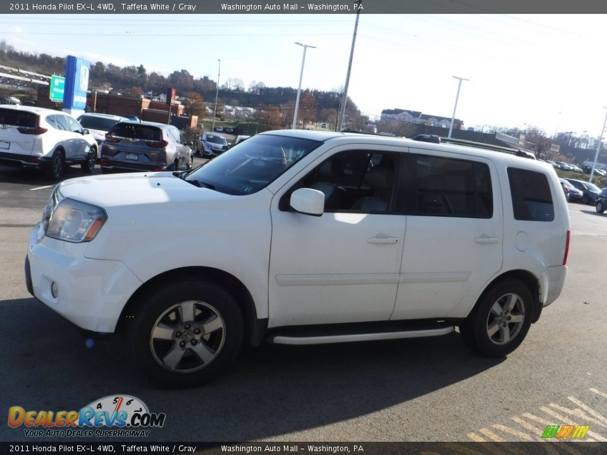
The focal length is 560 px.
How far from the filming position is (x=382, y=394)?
438cm

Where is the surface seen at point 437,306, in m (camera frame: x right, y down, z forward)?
(1.17, 0.69, 4.89)

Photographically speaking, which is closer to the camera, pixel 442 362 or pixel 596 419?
pixel 596 419

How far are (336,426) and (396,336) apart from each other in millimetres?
1127

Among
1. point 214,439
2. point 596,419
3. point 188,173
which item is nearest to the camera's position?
point 214,439

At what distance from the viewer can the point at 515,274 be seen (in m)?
5.29

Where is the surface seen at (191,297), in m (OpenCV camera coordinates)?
(-0.76, 0.48, 3.84)

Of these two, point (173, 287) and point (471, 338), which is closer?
point (173, 287)

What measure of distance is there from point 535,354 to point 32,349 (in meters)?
4.67

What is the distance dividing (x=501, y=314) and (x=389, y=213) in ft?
5.45

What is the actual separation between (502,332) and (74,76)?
3039 centimetres

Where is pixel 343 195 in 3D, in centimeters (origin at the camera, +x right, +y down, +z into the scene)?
(32, -26, 453)

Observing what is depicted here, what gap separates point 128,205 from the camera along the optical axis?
3781 millimetres

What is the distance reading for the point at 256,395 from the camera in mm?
4074

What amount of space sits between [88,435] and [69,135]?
12.8m

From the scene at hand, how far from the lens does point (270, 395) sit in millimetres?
4109

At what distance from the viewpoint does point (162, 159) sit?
1460 cm

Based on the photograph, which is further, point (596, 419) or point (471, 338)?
point (471, 338)

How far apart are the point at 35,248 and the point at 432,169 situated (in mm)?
3251

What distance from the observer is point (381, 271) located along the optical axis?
450 cm

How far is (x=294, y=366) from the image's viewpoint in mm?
4711

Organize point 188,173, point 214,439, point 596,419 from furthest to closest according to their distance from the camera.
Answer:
1. point 188,173
2. point 596,419
3. point 214,439

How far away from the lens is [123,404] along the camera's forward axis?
146 inches
